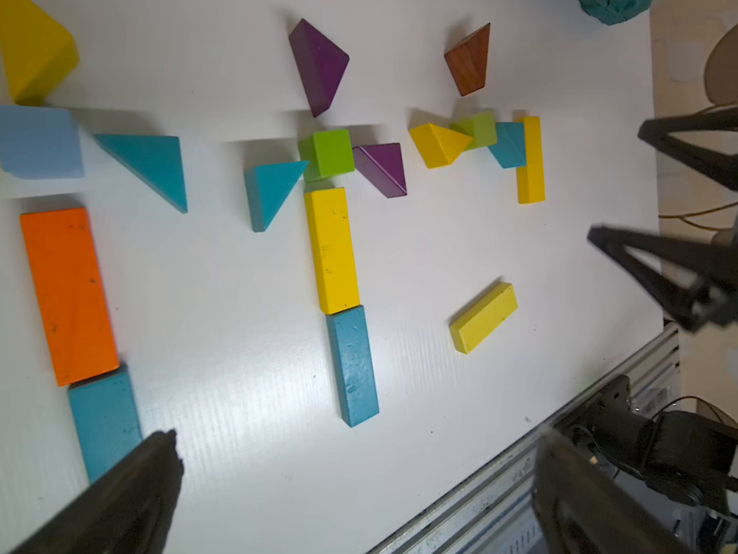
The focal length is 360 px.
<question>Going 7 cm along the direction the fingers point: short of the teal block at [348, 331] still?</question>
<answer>Yep.</answer>
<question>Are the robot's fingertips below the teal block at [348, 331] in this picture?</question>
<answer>Yep.</answer>
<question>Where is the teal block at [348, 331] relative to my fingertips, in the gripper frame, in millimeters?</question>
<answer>left by 6, down by 101 and forward by 168</answer>
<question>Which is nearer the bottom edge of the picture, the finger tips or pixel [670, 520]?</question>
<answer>Pixel [670, 520].</answer>
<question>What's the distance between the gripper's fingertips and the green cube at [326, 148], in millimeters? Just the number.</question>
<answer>201</answer>
